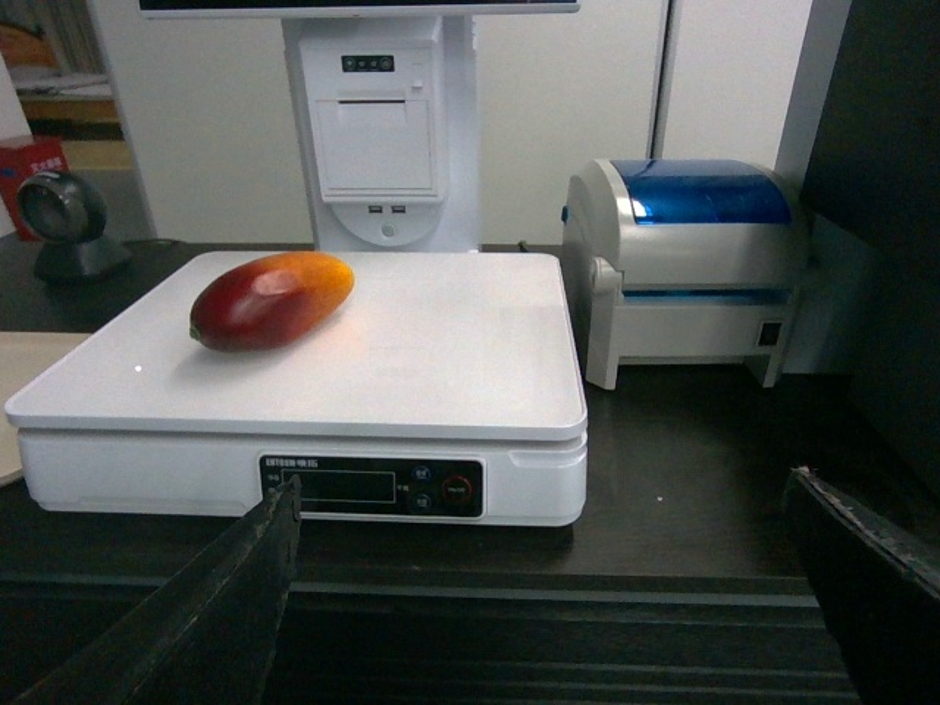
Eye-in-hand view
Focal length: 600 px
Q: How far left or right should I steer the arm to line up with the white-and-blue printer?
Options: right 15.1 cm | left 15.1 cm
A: right 15.1 cm
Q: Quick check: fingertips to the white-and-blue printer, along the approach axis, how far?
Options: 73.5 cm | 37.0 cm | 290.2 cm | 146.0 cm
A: 37.0 cm
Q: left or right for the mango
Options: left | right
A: left
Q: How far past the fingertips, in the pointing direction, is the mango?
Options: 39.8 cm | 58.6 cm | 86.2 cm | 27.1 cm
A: 27.1 cm
